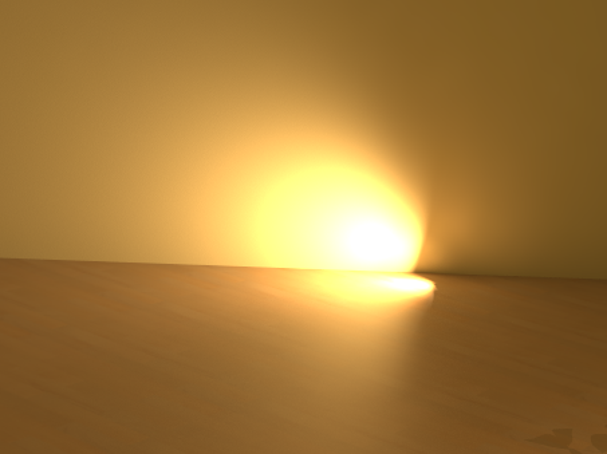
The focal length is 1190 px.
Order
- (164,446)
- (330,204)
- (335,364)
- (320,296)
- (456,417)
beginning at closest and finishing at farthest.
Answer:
(164,446)
(456,417)
(335,364)
(320,296)
(330,204)

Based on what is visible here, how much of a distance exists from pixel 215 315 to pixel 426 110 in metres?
1.14

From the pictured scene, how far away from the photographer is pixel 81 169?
14.2ft

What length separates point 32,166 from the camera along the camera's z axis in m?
4.33

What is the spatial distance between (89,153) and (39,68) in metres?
0.33

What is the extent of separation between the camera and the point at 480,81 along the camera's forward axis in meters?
4.35

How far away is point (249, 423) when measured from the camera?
9.95 ft

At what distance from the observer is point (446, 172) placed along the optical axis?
443 cm

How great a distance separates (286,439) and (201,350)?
2.23 ft

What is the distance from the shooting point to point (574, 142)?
4.43 meters

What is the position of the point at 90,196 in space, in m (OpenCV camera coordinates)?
(-0.76, -0.11, 4.37)

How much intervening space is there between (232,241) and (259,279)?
21cm

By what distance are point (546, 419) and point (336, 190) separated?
1.53 metres

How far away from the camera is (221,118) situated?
14.2 ft

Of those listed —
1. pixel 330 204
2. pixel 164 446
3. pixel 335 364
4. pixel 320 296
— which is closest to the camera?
pixel 164 446

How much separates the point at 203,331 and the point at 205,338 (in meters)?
0.06

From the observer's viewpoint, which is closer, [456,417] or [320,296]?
[456,417]

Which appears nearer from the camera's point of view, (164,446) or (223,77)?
(164,446)

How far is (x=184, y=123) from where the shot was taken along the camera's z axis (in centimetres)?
432

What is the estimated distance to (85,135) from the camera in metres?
4.32

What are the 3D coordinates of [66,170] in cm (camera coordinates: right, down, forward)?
(-83, -20, 434)

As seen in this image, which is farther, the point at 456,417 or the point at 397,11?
the point at 397,11

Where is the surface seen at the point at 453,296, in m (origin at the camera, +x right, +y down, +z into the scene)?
(0.54, 0.25, 4.23)
